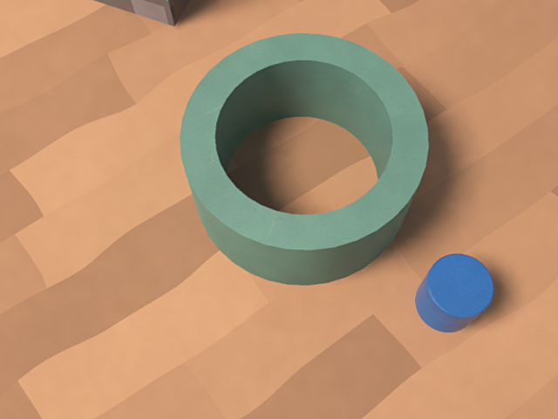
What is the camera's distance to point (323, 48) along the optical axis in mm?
291

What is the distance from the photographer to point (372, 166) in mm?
320

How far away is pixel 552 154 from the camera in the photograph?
321mm

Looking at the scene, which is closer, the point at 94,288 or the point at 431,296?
the point at 431,296

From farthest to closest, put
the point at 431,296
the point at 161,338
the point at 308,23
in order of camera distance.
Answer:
1. the point at 308,23
2. the point at 161,338
3. the point at 431,296

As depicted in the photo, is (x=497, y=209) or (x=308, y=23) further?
(x=308, y=23)

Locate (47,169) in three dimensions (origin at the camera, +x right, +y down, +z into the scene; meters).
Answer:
(-0.117, -0.020, 0.322)

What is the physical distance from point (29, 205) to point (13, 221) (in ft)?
0.034

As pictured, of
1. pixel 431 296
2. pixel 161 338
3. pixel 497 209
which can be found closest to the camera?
pixel 431 296

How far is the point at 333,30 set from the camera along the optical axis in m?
0.354

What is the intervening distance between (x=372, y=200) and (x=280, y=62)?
7.8 cm

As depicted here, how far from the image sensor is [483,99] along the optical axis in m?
0.335

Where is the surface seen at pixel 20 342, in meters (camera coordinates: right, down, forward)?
(-0.116, 0.060, 0.287)

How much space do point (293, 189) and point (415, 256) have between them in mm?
67

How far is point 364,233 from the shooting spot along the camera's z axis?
254mm

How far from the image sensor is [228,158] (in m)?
0.319

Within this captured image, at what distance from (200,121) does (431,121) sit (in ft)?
0.410

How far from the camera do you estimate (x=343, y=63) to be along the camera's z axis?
0.287 meters

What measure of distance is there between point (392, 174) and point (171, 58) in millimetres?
151

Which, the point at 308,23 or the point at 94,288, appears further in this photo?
the point at 308,23

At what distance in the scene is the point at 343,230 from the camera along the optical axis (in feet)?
0.837

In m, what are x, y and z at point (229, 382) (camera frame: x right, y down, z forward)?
(-0.022, 0.076, 0.279)

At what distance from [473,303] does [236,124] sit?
136mm
